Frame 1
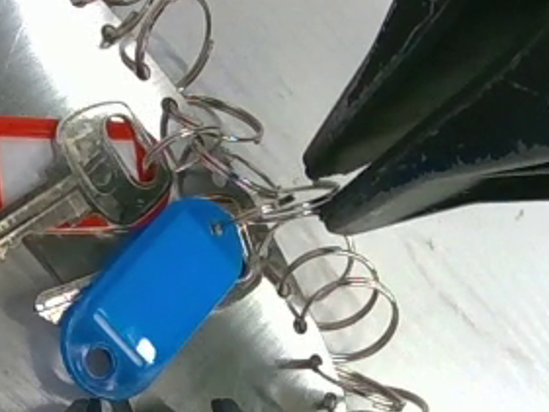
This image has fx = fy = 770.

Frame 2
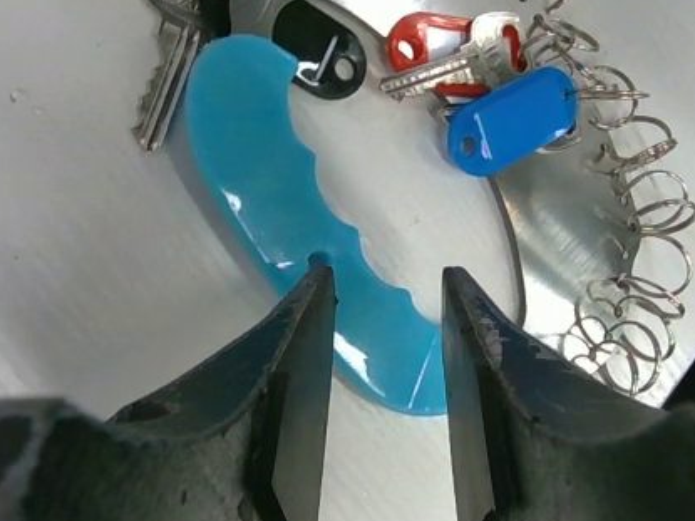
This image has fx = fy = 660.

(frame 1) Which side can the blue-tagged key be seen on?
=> left
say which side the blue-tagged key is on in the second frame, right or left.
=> right
